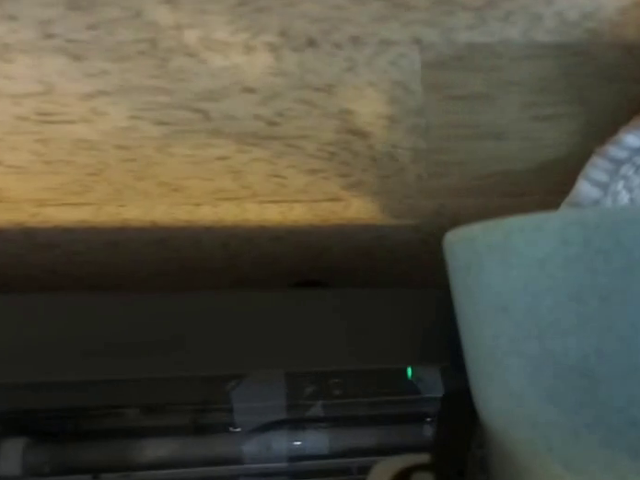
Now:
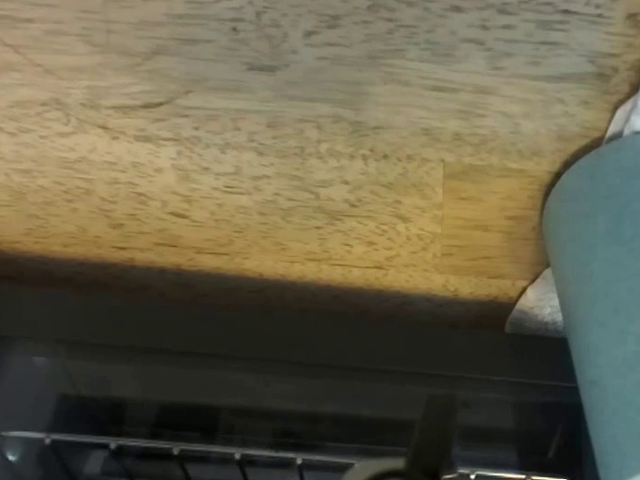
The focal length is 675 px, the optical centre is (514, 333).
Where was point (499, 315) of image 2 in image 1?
hidden
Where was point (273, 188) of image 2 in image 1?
[124, 109]
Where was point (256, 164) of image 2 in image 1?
[77, 75]
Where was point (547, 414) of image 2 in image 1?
hidden
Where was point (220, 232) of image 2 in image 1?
[64, 177]
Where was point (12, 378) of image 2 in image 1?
out of view
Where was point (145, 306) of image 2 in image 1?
out of view
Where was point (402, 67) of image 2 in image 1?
out of view
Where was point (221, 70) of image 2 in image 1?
out of view
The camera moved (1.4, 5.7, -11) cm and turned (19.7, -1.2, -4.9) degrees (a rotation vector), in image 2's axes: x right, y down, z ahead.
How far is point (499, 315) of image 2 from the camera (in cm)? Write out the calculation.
In image 1: hidden, so can't triangulate
Depth ≈ 34.1 cm
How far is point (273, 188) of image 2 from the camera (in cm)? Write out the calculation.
In image 1: (124, 109)
Lens distortion: small
Corrected for the turn = (124, 109) rotated by (-19.7, 1.2, 4.9) degrees = (174, 320)
Shift in y = 320 − 188 = 132 px
Pixels from centre = 320 − 333 = -13 px
Depth = (focal length × move down − pixels from centre × move ahead) ÷ shift = (675 × 5.7 − (-13) × (-11)) ÷ 132 = (3847.5 − 143) ÷ 132 = 3704.5 ÷ 132 = 28.1 cm
